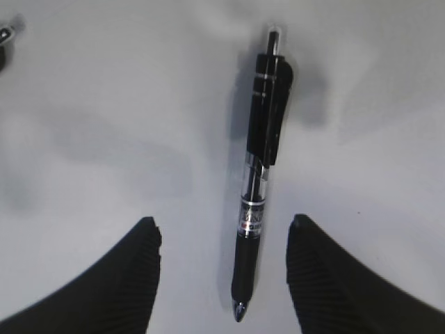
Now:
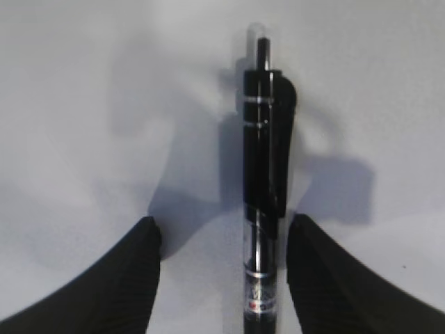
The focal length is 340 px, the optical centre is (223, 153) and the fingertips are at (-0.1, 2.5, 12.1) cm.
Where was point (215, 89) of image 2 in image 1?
[234, 65]
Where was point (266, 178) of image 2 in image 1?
[264, 133]
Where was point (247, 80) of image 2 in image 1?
[258, 61]
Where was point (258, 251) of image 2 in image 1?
[252, 186]
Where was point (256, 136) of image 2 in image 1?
[261, 103]
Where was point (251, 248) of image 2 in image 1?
[248, 184]
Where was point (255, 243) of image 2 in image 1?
[251, 181]
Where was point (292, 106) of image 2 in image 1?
[289, 83]
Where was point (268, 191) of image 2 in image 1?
[265, 143]
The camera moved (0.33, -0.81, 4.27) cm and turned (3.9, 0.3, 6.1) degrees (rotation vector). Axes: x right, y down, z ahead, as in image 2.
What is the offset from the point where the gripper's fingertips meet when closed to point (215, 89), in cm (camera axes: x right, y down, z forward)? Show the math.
Same point in image 1: (234, 65)
Lens distortion: small
With the camera's turn undone = (234, 65) rotated by (-3.9, -0.3, -6.1) degrees = (224, 89)
Disparity in x = 224 - 215 = 9 px, too small to triangulate
Estimated depth ≈ 10.9 cm
Right of the camera = (x - centre x) × depth / focal length = (215 - 223) × 10.9 / 340 = -0.3 cm
Down from the camera = (y - centre y) × depth / focal length = (89 - 153) × 10.9 / 340 = -2.1 cm
Offset = (right, down, depth) - fingertips = (-0.3, -2.1, 10.9) - (-0.1, 2.5, 12.1) = (-0.2, -4.6, -1.2) cm
Is that point where the fingertips would close? no
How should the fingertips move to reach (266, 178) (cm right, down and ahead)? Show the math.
Same point in image 1: (264, 133)
Lens distortion: small
With the camera's turn undone = (264, 133) rotated by (-3.9, -0.3, -6.1) degrees = (261, 152)
Disparity in y = 152 - 178 = -26 px
Pixels from centre = 152 - 153 = -1 px
Depth = (focal length × move down - pixels from centre × move ahead) / disparity = (340 × (-0.81) - (-1) × 4.27) / (-26) = (-275.4 - (-4.27)) / (-26) = -271.13 / (-26) = 10.4 cm
Right of the camera = (x - centre x) × depth / focal length = (266 - 223) × 10.4 / 340 = 1.3 cm
Down from the camera = (y - centre y) × depth / focal length = (178 - 153) × 10.4 / 340 = 0.8 cm
Offset = (right, down, depth) - fingertips = (1.3, 0.8, 10.4) - (-0.1, 2.5, 12.1) = (1.4, -1.7, -1.7) cm
Is that point where the fingertips would close? no
